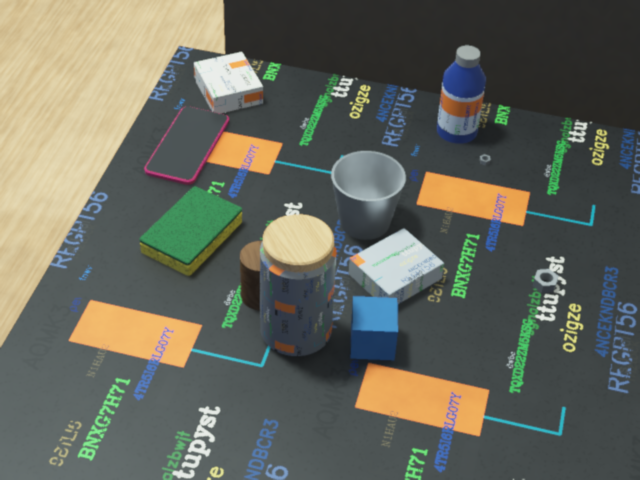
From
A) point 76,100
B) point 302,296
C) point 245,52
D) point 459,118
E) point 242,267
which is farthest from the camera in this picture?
point 76,100

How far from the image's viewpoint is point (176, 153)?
155.1cm

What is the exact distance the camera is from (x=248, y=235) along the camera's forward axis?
1461 millimetres

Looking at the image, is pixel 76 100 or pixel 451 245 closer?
pixel 451 245

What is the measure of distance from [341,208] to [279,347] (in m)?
0.208

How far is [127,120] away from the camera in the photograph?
8.491 ft

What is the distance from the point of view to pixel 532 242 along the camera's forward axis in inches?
57.80

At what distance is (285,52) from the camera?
1986 millimetres

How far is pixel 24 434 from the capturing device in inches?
49.03

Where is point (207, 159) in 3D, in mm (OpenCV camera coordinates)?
(-147, -105, 1554)

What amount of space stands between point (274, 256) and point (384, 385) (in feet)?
0.656

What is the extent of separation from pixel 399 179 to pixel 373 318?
0.213 metres

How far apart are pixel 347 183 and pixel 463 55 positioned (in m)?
0.227

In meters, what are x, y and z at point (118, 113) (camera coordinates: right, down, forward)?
(-0.441, -0.277, 2.604)

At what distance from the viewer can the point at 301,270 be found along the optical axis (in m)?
1.229

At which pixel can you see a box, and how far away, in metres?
[396,267], 1.392 metres

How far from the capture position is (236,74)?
163.5 cm

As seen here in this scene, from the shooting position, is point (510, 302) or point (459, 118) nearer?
point (510, 302)
